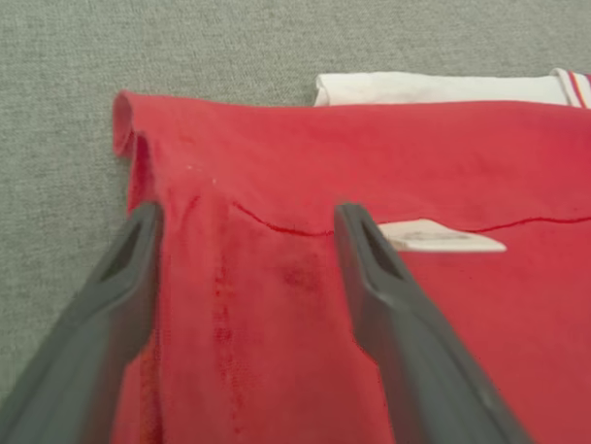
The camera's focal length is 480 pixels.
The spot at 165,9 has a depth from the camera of 16.6cm.
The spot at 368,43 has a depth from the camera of 19.7cm.
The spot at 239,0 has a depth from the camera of 18.2cm.
